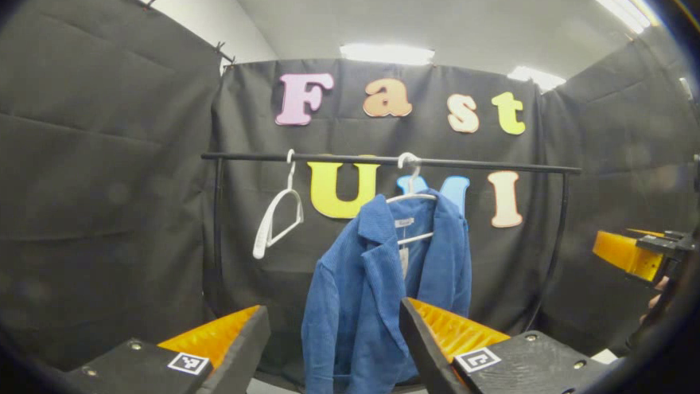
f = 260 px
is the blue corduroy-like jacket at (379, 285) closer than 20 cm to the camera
No
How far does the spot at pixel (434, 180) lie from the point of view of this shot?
107.4 cm, roughly.
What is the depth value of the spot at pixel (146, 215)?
77.1 cm from the camera.
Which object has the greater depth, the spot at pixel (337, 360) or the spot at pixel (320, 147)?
The farther one is the spot at pixel (320, 147).
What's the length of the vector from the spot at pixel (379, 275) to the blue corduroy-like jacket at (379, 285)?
Just about 2.2 cm.
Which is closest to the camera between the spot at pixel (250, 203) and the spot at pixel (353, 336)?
Closer: the spot at pixel (353, 336)
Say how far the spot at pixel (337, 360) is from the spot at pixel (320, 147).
I get 97.7 cm.
